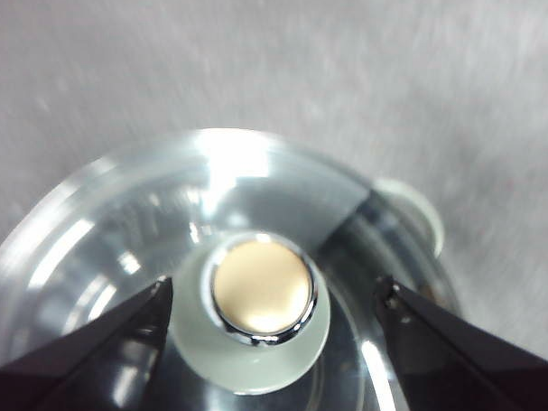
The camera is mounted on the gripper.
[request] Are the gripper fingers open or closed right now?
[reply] They're open, with a clear gap between them.
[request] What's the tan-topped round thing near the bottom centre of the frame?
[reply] A lid knob
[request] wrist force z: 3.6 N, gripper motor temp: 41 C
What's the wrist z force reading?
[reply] Wrist z force is 3.6 N.
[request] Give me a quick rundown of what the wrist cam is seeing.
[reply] The camera looks down at a shiny round lid with a knob in the middle, sitting over a plain grey surface. The knob has a tan top with a silver ring, on a pale green base. Dark gripper fingers come in at the lower left and lower right, and the image is a bit blurry.
[request] The knob at column 261, row 292 is how far from the camera? Round it. Don't use digits.
[reply] Sixteen centimetres
